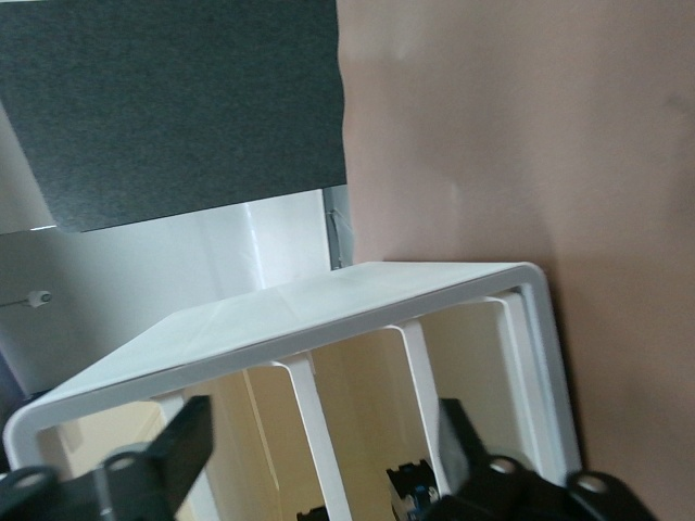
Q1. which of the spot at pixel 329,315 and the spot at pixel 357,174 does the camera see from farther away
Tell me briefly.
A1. My answer is the spot at pixel 357,174.

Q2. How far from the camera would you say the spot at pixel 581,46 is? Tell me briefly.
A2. Estimated at 20.3 centimeters.

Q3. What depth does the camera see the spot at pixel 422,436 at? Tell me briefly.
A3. Estimated at 27.7 centimeters.

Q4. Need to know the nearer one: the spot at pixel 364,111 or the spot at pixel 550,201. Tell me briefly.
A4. It looks like the spot at pixel 550,201 is nearer.

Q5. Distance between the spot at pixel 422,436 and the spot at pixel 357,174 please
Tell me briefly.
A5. Around 41.7 centimeters, point to point.

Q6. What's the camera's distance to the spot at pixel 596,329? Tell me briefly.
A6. 23.1 centimeters or so.

